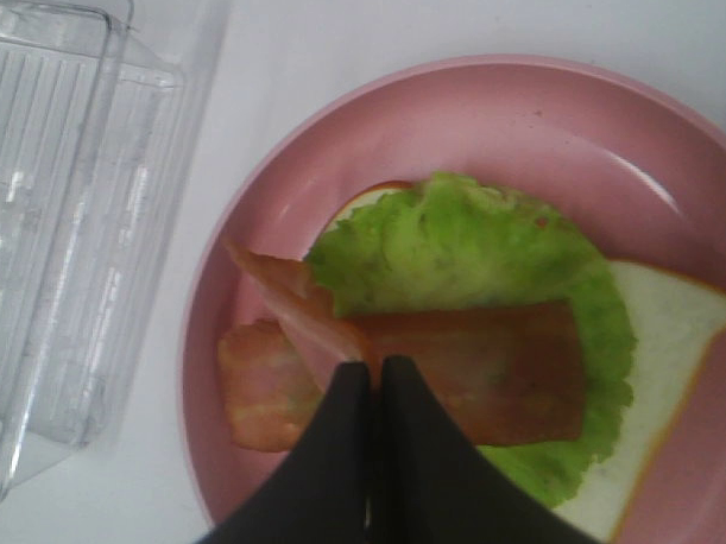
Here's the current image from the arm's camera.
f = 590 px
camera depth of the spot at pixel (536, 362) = 0.180 m
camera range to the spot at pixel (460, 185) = 0.191 m
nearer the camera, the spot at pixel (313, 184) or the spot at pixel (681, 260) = The spot at pixel (681, 260)
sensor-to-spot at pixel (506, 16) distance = 0.220 m
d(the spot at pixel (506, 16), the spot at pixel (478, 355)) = 0.128 m
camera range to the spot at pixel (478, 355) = 0.185 m
